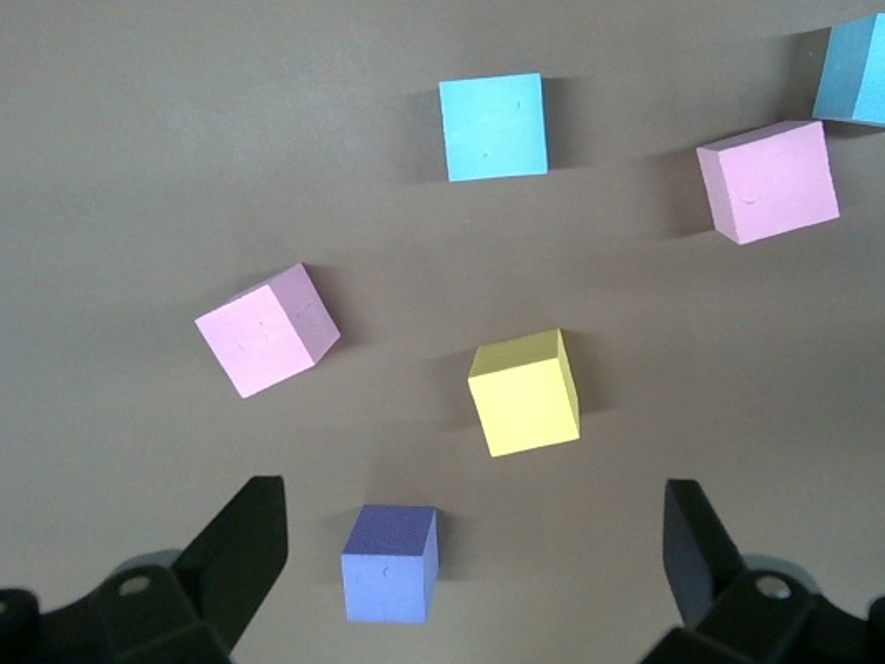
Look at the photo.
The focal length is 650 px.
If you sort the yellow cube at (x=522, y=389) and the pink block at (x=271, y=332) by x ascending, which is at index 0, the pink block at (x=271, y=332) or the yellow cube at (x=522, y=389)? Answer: The pink block.
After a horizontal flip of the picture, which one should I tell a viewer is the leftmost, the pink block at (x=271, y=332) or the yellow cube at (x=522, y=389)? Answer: The yellow cube.
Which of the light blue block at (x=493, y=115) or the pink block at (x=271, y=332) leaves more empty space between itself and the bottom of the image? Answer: The light blue block.
